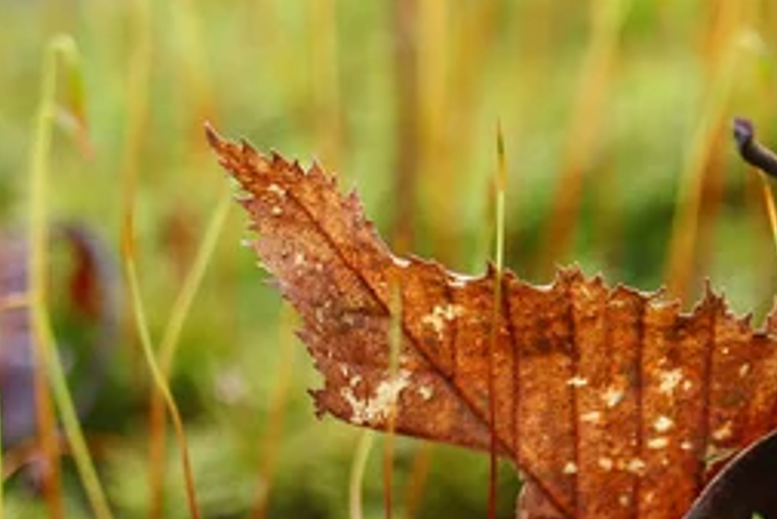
Seen from the camera, the fallen leaf fragment at pixel (523, 363) lies at a depth of 5.2 inches.
Looking through the camera, the spot at (400, 333) is about 5.2 inches away.
Relative to the camera, the spot at (492, 382) sits at a depth of 5.2 inches.
The camera's distance to the spot at (526, 360) comes out to 5.2 inches.
Relative to the camera, the spot at (495, 366) sits at a depth of 5.2 inches.
The distance separating the spot at (400, 333) and the spot at (495, 366) is roughly 0.2 inches.
